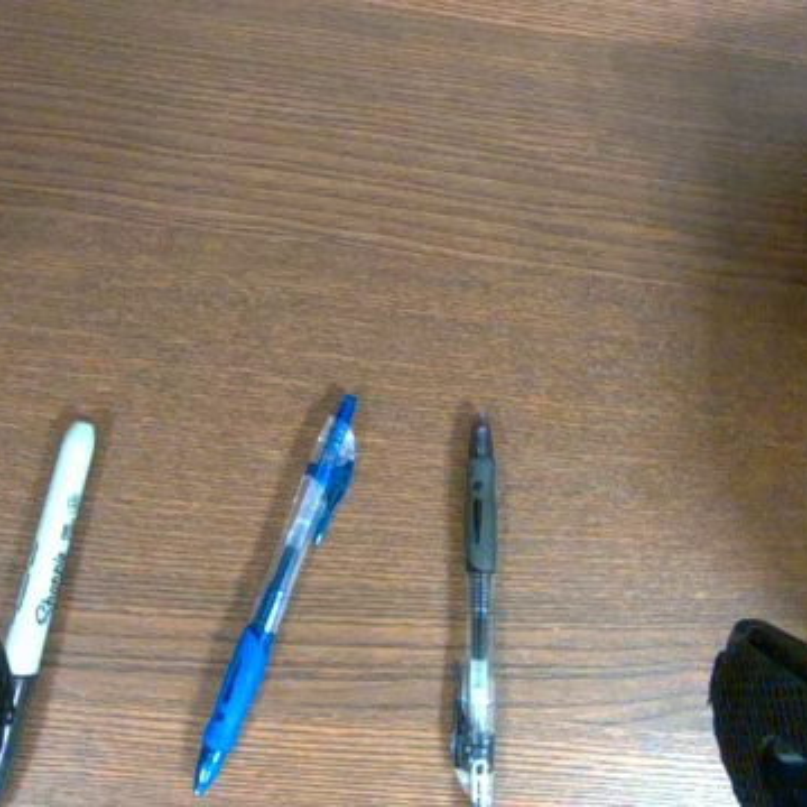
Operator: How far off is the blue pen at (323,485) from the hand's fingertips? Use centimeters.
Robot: 16.5 centimeters in a straight line.
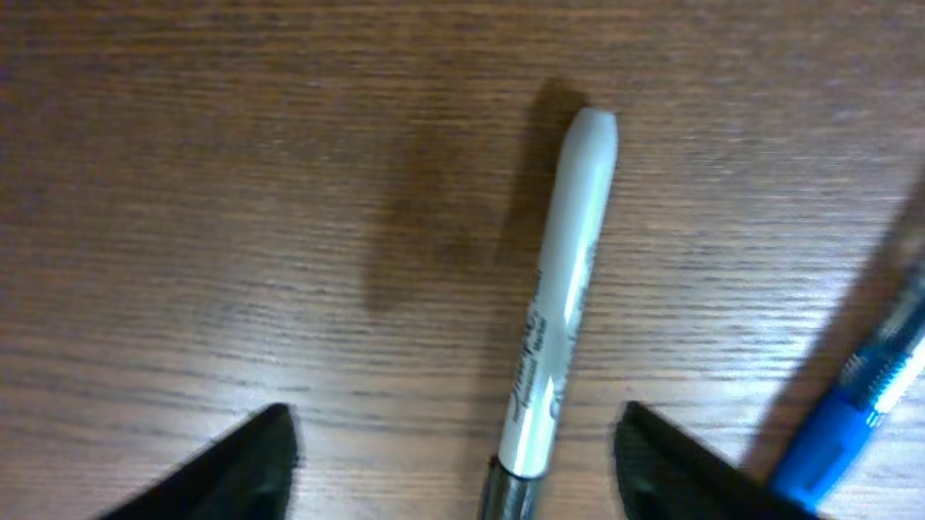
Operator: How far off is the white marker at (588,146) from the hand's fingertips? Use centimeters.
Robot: 6.1 centimeters in a straight line.
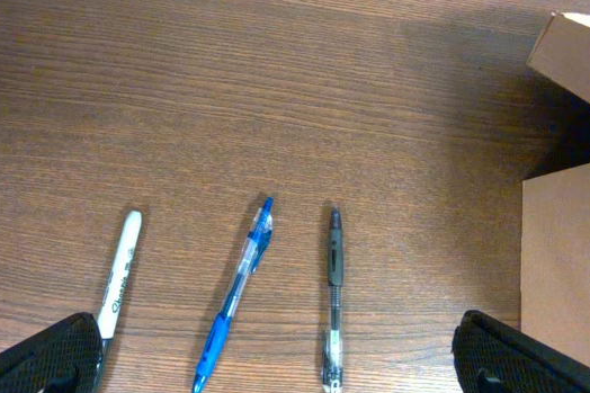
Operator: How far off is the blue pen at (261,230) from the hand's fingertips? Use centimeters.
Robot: 16.7 centimeters in a straight line.
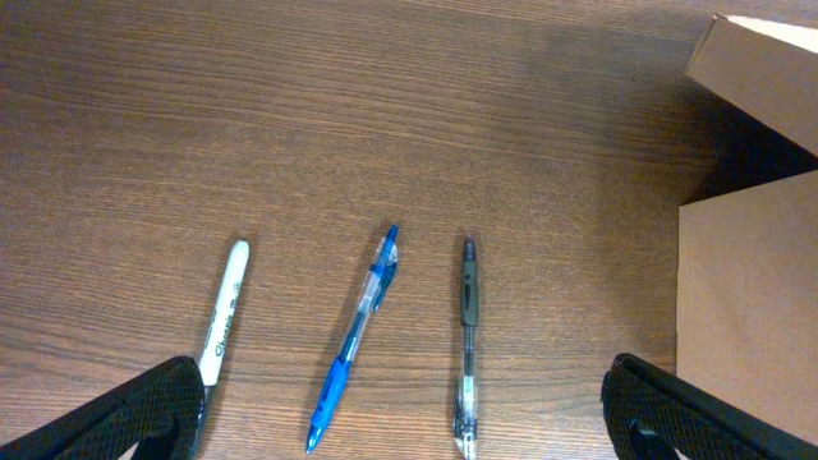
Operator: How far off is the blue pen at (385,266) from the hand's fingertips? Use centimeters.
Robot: 16.7 centimeters in a straight line.
